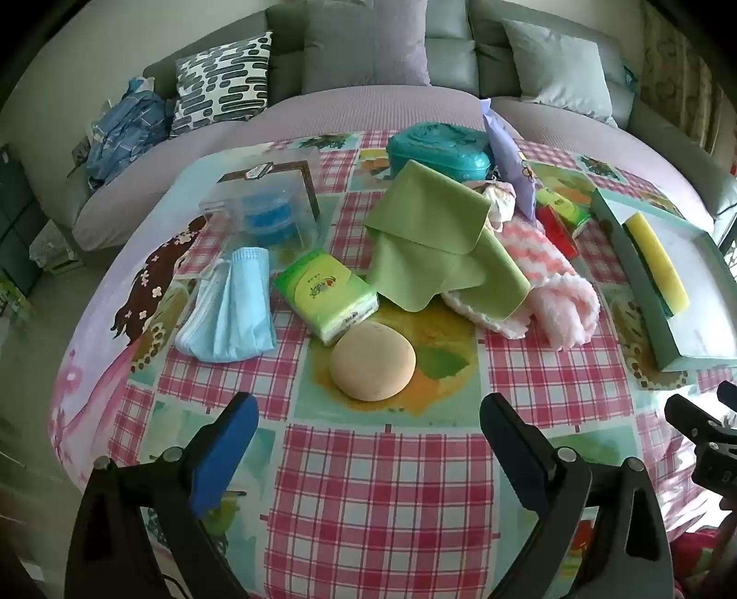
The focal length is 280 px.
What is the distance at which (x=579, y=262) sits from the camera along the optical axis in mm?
210

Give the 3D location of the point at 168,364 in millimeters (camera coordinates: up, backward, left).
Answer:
(-39, -189, 164)

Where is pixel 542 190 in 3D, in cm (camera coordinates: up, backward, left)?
(13.5, -23.9, -18.8)

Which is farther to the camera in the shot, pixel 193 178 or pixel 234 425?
pixel 193 178

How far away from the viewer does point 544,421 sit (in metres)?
0.140

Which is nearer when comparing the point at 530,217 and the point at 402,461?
the point at 402,461

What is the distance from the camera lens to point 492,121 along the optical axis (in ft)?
0.468

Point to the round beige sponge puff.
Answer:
(372, 362)

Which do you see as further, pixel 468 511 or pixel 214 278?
pixel 214 278

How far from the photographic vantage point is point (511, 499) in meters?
0.117

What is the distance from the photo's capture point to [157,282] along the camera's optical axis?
0.246m

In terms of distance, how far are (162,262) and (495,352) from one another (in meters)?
0.341

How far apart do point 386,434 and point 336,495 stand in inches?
1.78

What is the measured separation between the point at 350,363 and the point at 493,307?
0.099 m

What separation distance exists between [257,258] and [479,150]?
0.184m

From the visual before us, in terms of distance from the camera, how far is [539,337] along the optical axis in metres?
0.174

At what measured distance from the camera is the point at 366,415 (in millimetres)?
158

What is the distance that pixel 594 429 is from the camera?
13.0 cm
